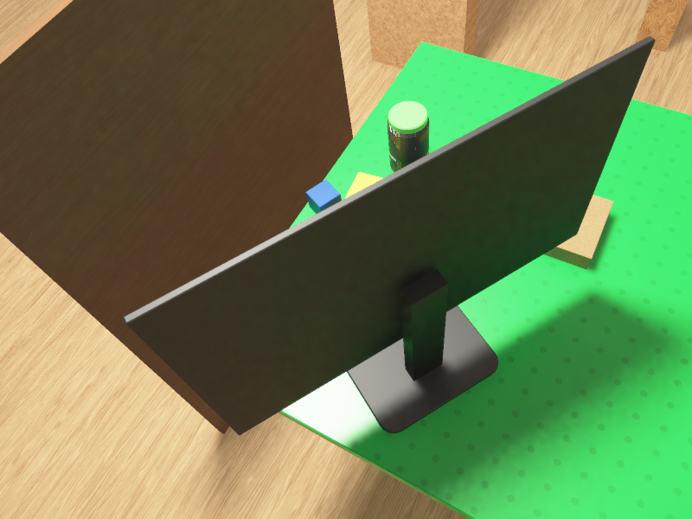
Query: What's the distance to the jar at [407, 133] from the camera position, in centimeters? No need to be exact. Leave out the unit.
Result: 106
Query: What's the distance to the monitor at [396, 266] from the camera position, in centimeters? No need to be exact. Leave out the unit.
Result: 67
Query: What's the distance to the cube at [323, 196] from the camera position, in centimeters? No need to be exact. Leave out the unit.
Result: 110
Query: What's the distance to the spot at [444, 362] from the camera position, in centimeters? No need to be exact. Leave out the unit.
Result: 95
